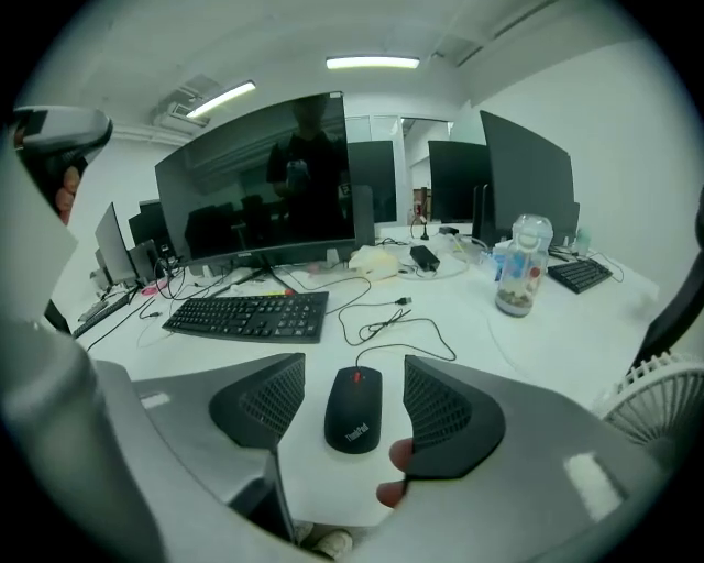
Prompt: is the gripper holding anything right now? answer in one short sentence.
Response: no, its jaws are open and not gripping anything.

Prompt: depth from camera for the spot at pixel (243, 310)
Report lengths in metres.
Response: Around 0.302 meters.

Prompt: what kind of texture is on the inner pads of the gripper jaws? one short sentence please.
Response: they have a grid-like, ridged texture.

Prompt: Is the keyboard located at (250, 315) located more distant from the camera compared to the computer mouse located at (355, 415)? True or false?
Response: True.

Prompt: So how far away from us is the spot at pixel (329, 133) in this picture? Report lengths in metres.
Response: Around 0.289 meters.

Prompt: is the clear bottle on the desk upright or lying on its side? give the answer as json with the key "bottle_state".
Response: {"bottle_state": "upright"}

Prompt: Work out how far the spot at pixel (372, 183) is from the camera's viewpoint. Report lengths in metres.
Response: Around 0.663 meters.

